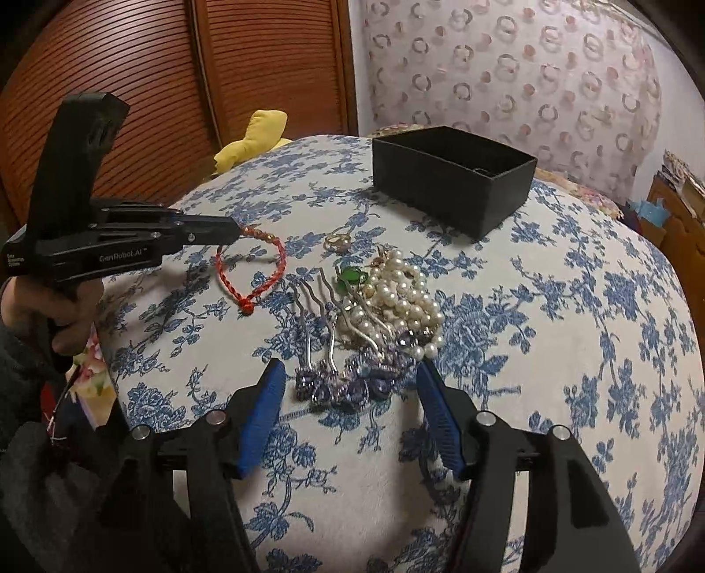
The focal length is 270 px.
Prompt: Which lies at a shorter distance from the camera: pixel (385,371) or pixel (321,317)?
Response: pixel (385,371)

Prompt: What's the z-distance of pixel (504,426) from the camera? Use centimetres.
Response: 7 centimeters

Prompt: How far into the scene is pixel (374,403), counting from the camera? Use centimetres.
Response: 12 centimeters

